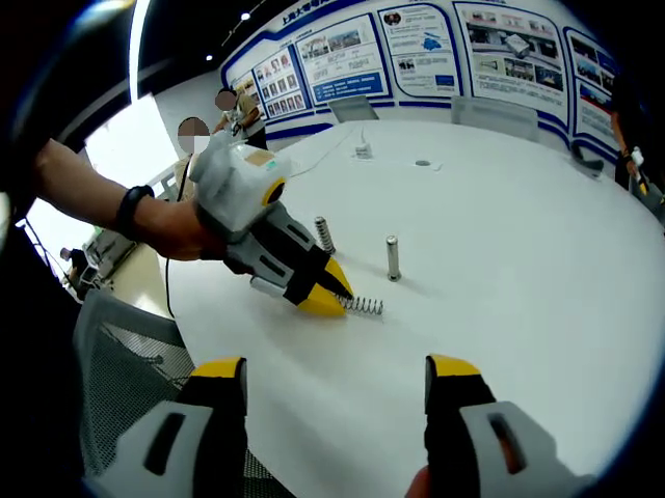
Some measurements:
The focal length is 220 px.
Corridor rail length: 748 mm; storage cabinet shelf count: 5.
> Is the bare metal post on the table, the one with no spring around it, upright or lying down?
Upright
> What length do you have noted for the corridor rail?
748 mm
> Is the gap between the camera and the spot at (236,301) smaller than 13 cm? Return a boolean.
False
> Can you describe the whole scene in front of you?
You are looking over a large white table through a wide-angle lens, with gripper jaws tipped in yellow at the bottom of the view. On the left, an arm with a dark wristband reaches in with a hand-held gripper that is at a small metal spring, near two metal posts. Behind the table are chairs, a few people and a wall of blue and white display panels.
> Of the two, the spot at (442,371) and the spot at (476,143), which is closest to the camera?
The spot at (442,371).
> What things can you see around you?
White table, metal posts, springs, hand-held gripper, chairs, people, wall display panels
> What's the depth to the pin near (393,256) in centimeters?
22.3 cm.
